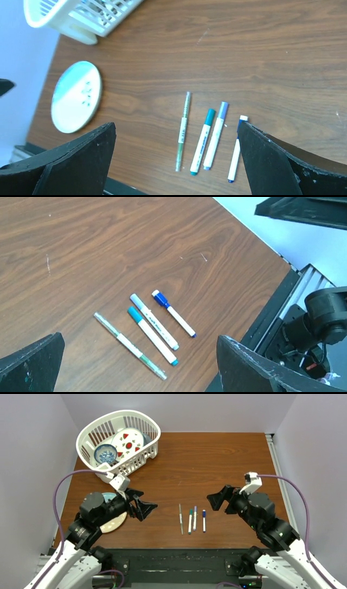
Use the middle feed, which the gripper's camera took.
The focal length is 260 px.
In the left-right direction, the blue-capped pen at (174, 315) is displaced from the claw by 49mm to the right.
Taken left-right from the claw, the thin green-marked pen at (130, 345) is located 27mm to the left.
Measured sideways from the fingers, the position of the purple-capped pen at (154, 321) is 12mm to the right.
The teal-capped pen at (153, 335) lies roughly 299mm from the fingertips.
